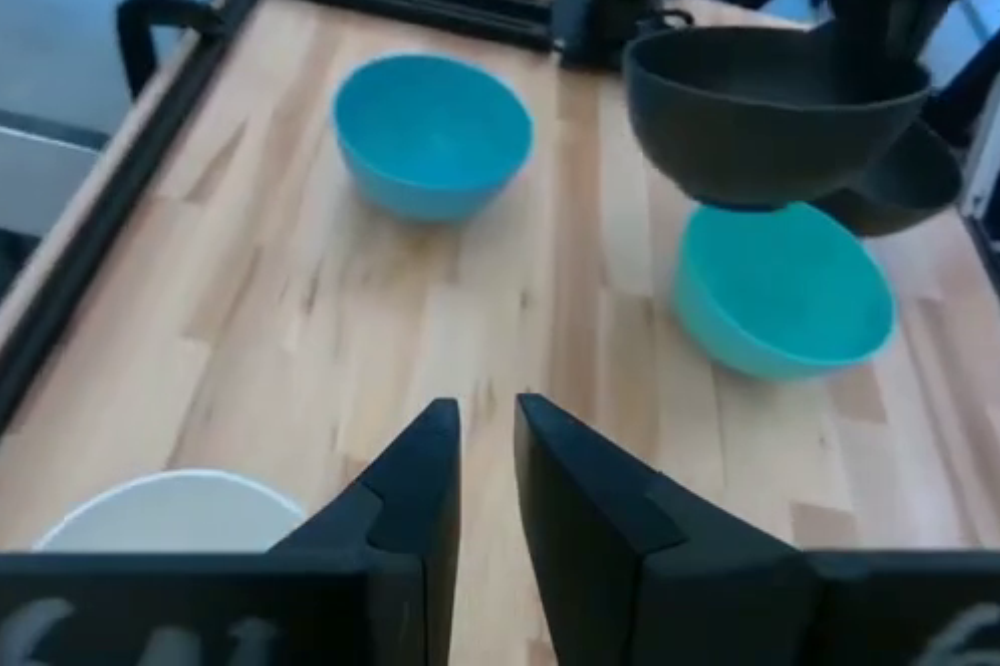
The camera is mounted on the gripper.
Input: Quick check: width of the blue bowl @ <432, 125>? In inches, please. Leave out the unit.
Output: 5.7
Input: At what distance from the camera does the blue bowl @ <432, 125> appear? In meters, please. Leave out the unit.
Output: 0.544
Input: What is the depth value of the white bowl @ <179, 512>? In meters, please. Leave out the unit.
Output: 0.318
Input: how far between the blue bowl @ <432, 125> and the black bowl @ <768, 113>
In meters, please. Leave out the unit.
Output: 0.299
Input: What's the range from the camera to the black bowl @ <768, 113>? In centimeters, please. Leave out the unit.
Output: 29.2
